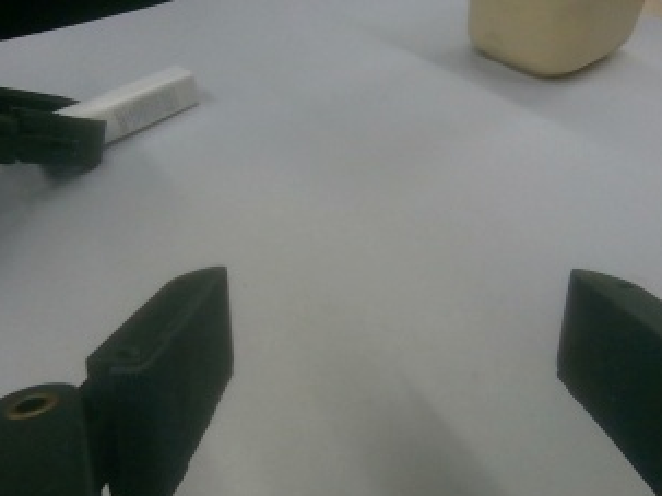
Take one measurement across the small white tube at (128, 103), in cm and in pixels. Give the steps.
True size ≈ 2.6 cm
Opposite edges: (122, 86), (139, 130)
Size in the image = √((139 − 122)² + (130 − 86)²) = 47 px
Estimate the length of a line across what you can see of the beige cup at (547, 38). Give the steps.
True size ≈ 9.4 cm
Opposite edges: (470, 38), (628, 38)
Size in the image = 628 − 470 = 158 px
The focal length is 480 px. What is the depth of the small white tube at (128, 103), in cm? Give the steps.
Distance from the camera = focal length × true size / size in the image = 480 × 2.6 / 47 = 26.6 cm
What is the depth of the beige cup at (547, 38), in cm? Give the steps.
Distance from the camera = focal length × true size / size in the image = 480 × 9.4 / 158 = 28.6 cm
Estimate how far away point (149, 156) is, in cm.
25.6
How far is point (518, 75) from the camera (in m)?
0.295
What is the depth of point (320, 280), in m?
0.187
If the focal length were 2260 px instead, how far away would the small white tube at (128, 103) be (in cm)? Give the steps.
Distance from the camera = focal length × true size / size in the image = 2260 × 2.6 / 47 = 125.0 cm
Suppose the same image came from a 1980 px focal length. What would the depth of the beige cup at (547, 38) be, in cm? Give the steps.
Distance from the camera = focal length × true size / size in the image = 1980 × 9.4 / 158 = 117.8 cm
